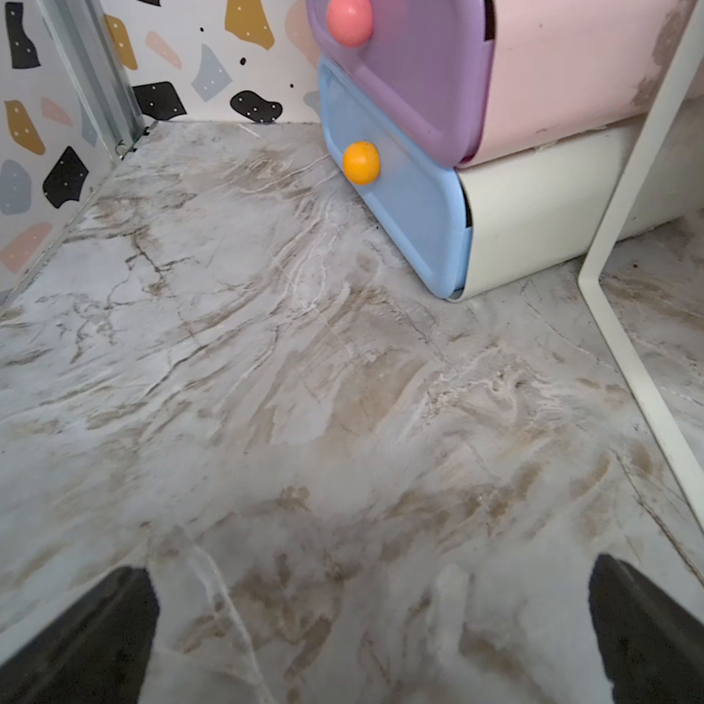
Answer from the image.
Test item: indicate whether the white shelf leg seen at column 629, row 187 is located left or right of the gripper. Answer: right
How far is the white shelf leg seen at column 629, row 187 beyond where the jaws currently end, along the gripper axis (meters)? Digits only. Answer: 0.17
